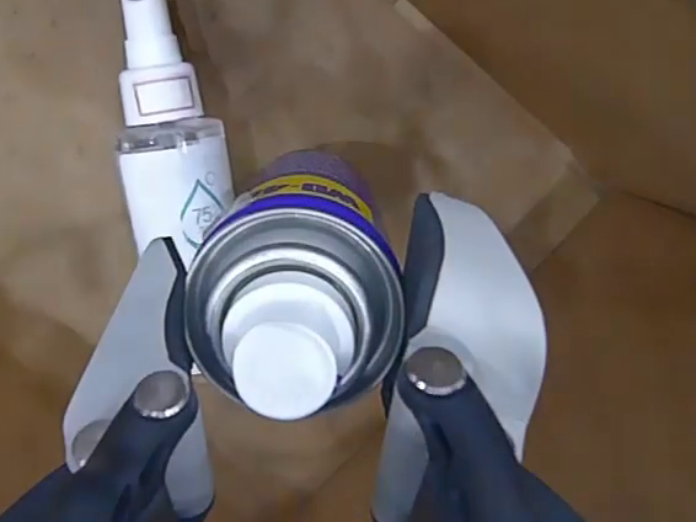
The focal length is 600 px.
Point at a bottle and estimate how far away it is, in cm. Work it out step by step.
Location: (172, 160)
Edges: (118, 135), (219, 121)
Apparent size = sqrt((219 - 118)^2 + (135 - 121)^2) = 102 px
Real size: about 3.5 cm
Depth = focal length * real size / apparent size = 600 * 3.5 / 102 = 20.6 cm
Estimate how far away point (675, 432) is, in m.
0.146
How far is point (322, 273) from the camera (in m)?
0.099
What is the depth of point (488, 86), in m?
0.232
